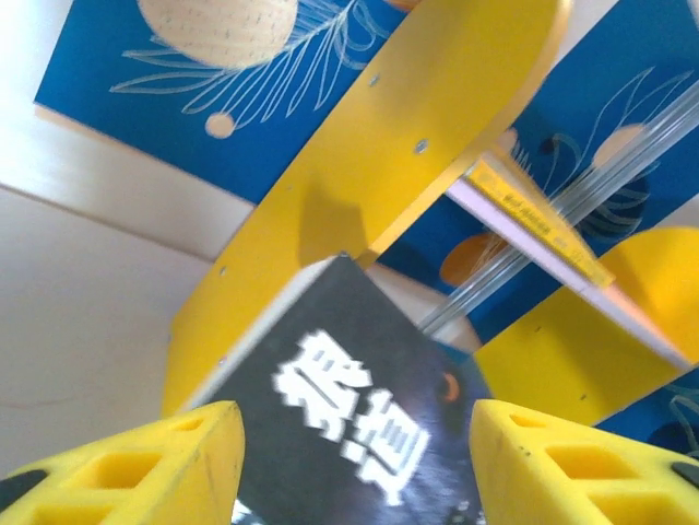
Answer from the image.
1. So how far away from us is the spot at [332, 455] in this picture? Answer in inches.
7.9 in
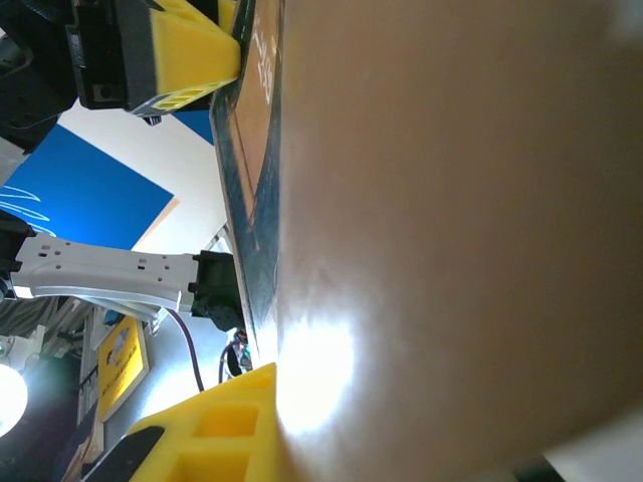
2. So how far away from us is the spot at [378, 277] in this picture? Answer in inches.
2.4 in
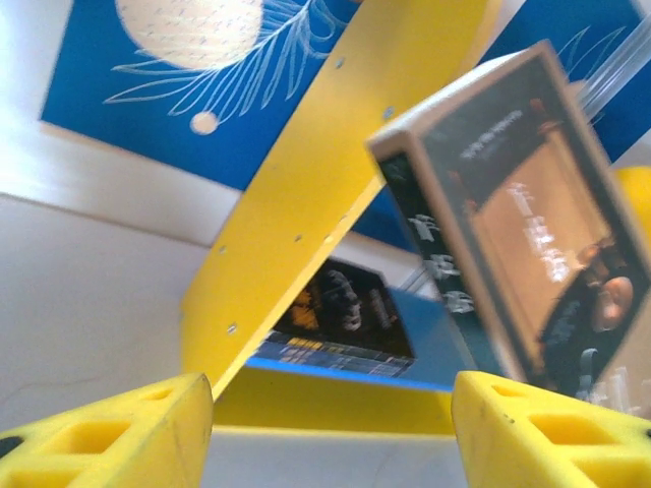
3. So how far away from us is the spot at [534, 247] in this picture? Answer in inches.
6.4 in
